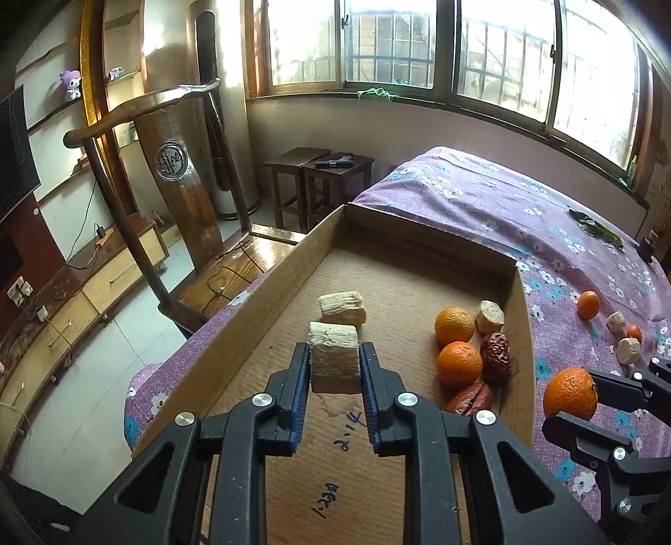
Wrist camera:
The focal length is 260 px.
which farther the pale cut chunk at (334, 343) vs the cardboard tray at (409, 269): the cardboard tray
the pale cut chunk at (334, 343) long side: 31 mm
object width the pale cut chunk at (334, 343): 20 mm
Euclidean the cardboard tray at (409, 269)–the pale cut chunk at (334, 343): 172 mm
